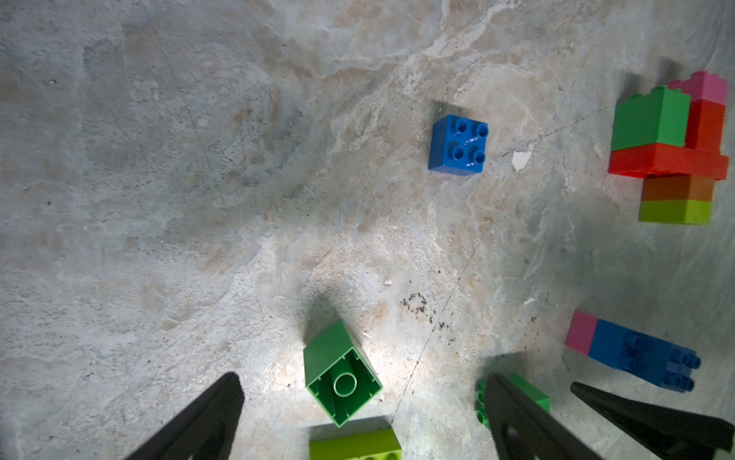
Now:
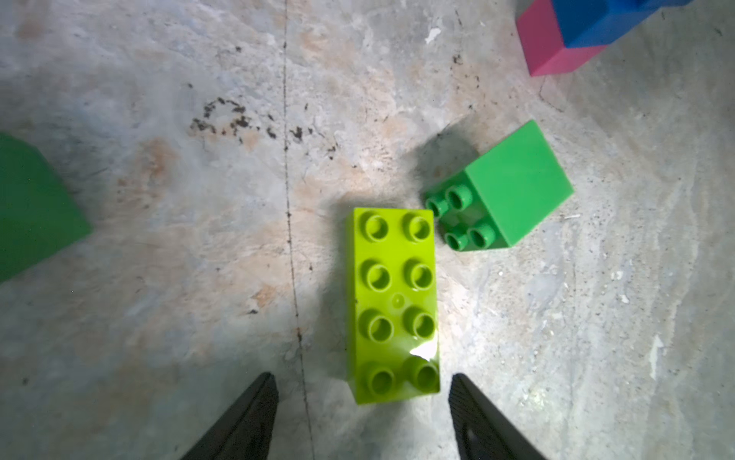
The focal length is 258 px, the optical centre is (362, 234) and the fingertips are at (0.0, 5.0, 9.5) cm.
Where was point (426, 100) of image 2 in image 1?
[506, 334]
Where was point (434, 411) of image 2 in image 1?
out of view
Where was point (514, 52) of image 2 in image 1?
[564, 327]
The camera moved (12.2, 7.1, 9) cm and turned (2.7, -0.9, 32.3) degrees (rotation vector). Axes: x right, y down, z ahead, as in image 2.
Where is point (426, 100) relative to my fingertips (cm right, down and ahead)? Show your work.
In image 1: (506, 334)
Lens distortion: small, but non-square pixels can throw off triangulation
Depth by eye: about 12.5 cm
Right of the camera: about 3.1 cm
Down from the camera: about -6.1 cm
Offset = (right, down, depth) - fingertips = (3.1, -6.1, 12.5) - (0.0, 5.0, 9.5) = (3.1, -11.1, 3.0) cm
Is that point where the fingertips would close? no
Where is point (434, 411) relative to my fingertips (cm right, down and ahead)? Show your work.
In image 1: out of view, so can't triangulate
Depth by eye: about 11.2 cm
Right of the camera: about 3.1 cm
Down from the camera: about 7.2 cm
Offset = (right, down, depth) - fingertips = (3.1, 7.2, 11.2) - (0.0, 5.0, 9.5) = (3.1, 2.2, 1.7) cm
Is that point where the fingertips would close? no
